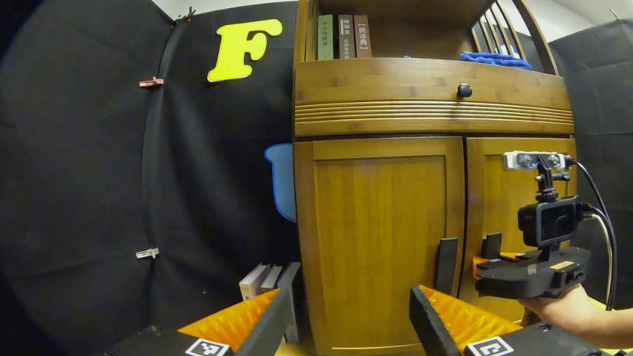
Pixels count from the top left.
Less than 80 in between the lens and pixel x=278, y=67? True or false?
True

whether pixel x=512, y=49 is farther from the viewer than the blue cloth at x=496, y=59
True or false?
True

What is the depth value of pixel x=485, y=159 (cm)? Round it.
Somewhere near 36 cm.

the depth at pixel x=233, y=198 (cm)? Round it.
87 cm, roughly.

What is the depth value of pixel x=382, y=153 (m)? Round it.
Estimated at 0.38 m.

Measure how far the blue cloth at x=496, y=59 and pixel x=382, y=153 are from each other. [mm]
approx 403 mm

